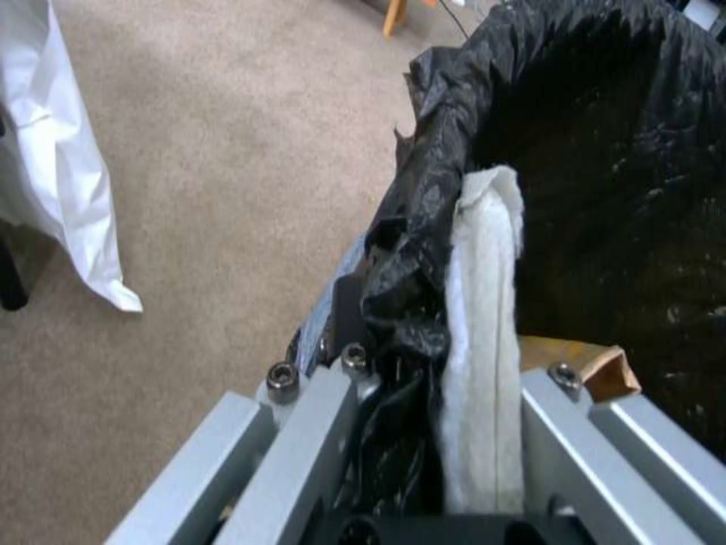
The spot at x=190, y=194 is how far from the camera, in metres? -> 0.686 m.
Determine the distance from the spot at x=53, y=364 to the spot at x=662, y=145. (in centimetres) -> 61.3 cm.
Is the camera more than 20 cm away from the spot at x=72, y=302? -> Yep.
